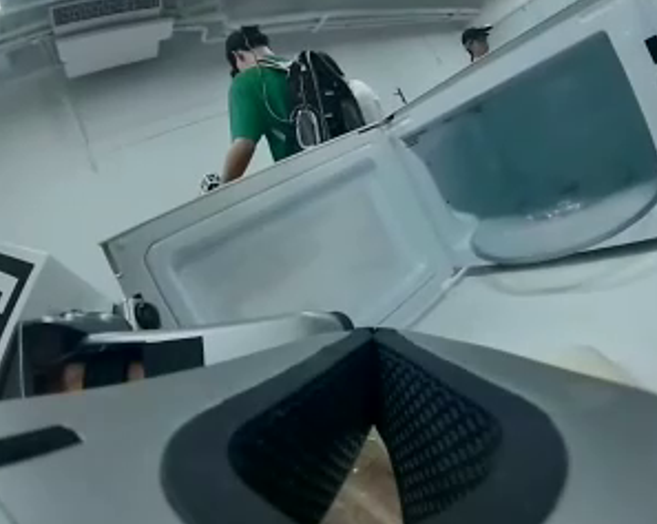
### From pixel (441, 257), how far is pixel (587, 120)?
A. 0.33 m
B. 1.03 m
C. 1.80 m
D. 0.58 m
A.

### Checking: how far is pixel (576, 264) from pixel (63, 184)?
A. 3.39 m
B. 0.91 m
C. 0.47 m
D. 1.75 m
A.

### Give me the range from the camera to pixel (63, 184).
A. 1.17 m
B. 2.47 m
B.

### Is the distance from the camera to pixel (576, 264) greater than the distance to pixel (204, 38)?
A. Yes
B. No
B.

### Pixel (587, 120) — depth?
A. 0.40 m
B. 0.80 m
A.

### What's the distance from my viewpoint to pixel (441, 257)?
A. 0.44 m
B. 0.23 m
A.

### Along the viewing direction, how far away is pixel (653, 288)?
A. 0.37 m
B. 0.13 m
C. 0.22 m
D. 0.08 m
C.

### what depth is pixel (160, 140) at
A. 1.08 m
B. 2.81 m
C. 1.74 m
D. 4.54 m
B.

